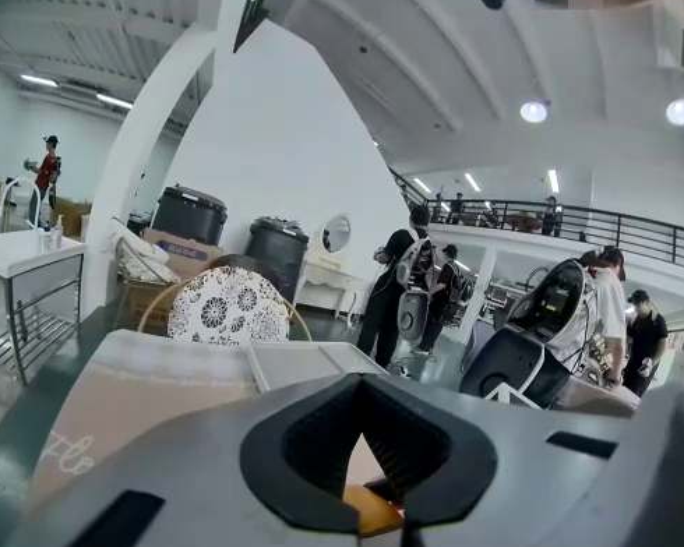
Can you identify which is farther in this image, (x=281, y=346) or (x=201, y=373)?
(x=281, y=346)

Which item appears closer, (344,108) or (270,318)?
(270,318)

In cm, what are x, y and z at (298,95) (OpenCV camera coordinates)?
(-58.3, -225.8, 218.8)

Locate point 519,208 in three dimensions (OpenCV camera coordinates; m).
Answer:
(4.464, -1.652, 4.180)

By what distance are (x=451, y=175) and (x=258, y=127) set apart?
664.0 centimetres

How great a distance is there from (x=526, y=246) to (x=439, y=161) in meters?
3.993

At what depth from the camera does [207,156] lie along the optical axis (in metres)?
1.917

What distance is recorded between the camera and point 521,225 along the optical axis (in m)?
4.091

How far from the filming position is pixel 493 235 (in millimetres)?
4093

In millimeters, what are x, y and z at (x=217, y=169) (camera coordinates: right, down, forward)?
(-1378, -1135, 2002)

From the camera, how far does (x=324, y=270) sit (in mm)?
2537

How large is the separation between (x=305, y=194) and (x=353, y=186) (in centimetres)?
76.7

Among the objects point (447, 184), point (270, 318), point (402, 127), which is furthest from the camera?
point (447, 184)

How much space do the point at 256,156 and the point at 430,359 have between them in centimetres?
361.7

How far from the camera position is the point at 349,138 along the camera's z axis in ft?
8.865

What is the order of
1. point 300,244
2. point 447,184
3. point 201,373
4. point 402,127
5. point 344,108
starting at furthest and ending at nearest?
point 447,184, point 402,127, point 344,108, point 300,244, point 201,373

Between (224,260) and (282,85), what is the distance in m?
2.298

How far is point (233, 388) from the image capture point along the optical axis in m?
0.313

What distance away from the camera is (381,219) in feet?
10.872

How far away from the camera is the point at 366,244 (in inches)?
127.55

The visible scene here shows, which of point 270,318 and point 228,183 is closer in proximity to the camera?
point 270,318

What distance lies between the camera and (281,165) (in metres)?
2.341

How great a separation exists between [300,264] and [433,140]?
6.719 metres
